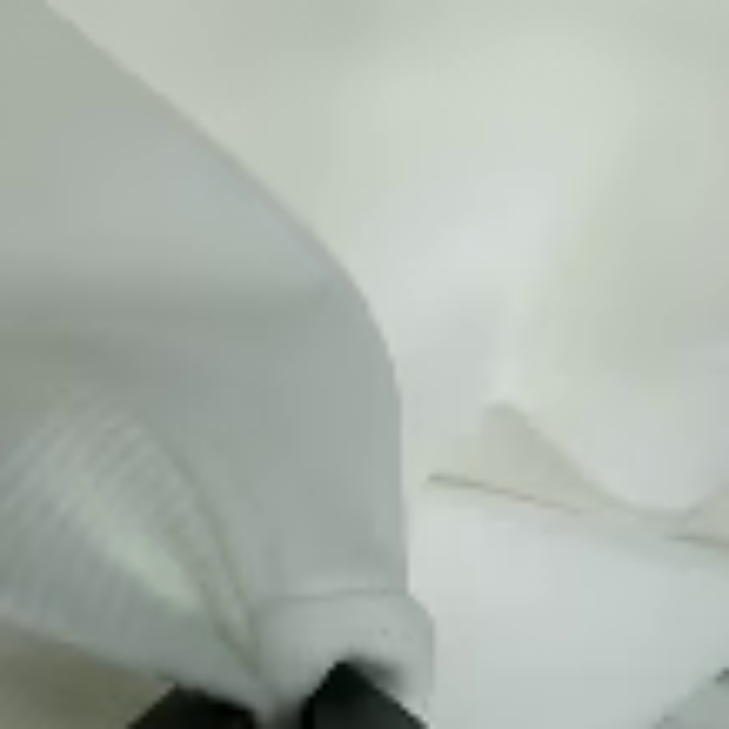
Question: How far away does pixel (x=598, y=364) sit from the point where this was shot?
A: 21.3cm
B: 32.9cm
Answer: B: 32.9cm

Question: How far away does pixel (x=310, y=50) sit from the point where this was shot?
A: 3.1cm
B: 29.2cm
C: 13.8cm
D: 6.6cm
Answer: B: 29.2cm

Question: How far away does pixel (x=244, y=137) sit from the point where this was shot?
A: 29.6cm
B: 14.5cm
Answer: A: 29.6cm

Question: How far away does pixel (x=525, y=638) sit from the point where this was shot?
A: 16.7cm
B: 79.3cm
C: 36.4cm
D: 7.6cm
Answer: C: 36.4cm

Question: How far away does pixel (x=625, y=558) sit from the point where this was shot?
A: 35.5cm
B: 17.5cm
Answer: A: 35.5cm

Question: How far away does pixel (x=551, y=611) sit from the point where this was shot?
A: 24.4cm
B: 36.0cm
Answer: B: 36.0cm

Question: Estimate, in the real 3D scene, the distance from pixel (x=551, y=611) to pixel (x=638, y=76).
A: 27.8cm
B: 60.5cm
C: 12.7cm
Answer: C: 12.7cm

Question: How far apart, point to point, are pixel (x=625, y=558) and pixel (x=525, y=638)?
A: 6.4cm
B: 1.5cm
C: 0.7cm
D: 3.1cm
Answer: D: 3.1cm

